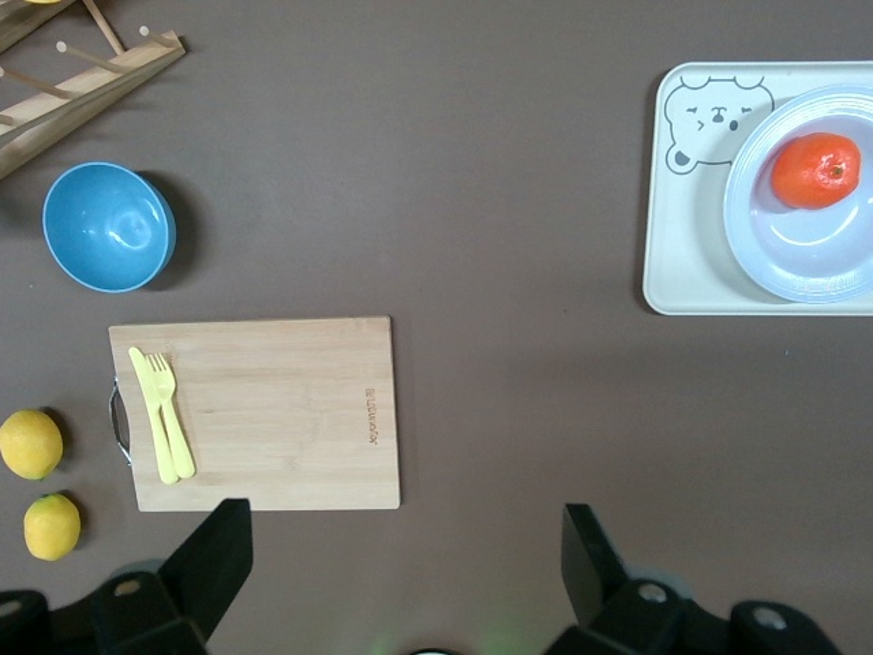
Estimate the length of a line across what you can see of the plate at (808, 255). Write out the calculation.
Actual size ≈ 21.8 cm
Opposite edges: (798, 97), (798, 302)
Size in the image = 302 - 97 = 205 px
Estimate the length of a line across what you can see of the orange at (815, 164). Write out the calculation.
Actual size ≈ 7.5 cm
Opposite edges: (815, 133), (815, 208)
Size in the image = 208 - 133 = 75 px
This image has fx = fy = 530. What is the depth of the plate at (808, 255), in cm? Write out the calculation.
Depth = focal length × actual size / size in the image = 530 × 21.8 / 205 = 56.4 cm
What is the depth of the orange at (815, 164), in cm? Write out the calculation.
Depth = focal length × actual size / size in the image = 530 × 7.5 / 75 = 53.0 cm
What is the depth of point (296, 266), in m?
0.606
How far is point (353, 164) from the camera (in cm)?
58.2
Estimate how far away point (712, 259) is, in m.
0.589
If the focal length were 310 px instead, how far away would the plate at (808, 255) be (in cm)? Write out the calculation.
Depth = focal length × actual size / size in the image = 310 × 21.8 / 205 = 33.0 cm
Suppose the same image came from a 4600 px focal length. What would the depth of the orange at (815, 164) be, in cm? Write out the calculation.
Depth = focal length × actual size / size in the image = 4600 × 7.5 / 75 = 460.0 cm
